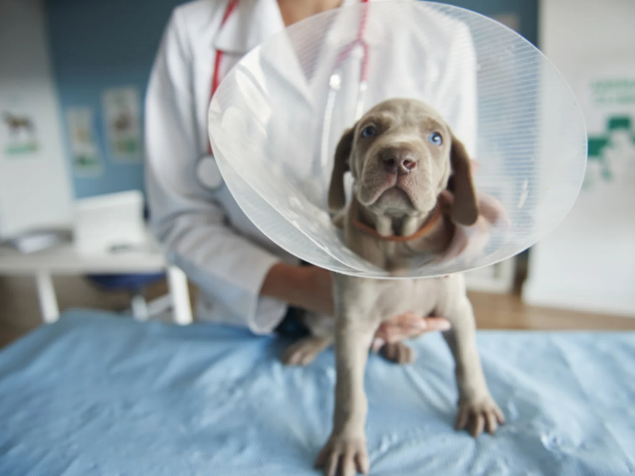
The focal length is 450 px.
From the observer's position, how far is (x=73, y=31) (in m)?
3.93

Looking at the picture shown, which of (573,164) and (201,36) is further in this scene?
(201,36)

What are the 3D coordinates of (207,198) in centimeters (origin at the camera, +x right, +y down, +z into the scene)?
(-24, -9, 97)

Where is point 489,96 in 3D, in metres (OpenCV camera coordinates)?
(0.23, -0.19, 0.60)

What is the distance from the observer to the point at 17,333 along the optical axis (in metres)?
2.45

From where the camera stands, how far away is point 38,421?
75 centimetres

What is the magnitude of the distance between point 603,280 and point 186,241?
98.7 inches

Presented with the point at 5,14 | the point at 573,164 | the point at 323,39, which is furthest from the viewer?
the point at 5,14

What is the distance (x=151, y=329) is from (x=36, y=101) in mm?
3855

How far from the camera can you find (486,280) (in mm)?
2866

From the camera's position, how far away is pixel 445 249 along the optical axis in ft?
2.03

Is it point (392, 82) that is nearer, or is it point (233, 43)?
point (392, 82)

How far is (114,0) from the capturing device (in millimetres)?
3715

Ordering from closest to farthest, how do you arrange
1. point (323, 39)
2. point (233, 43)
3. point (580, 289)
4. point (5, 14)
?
point (323, 39)
point (233, 43)
point (580, 289)
point (5, 14)

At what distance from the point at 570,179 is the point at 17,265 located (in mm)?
1931

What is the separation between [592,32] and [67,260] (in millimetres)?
2720

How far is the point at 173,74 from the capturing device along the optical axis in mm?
877

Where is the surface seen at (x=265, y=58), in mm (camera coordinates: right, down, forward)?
(-69, -237, 592)

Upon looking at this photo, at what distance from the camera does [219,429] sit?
0.72 metres

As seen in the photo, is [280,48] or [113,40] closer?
[280,48]

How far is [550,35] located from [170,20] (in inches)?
87.4

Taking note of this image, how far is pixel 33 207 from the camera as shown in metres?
4.00

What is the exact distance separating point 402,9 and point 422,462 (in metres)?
0.61
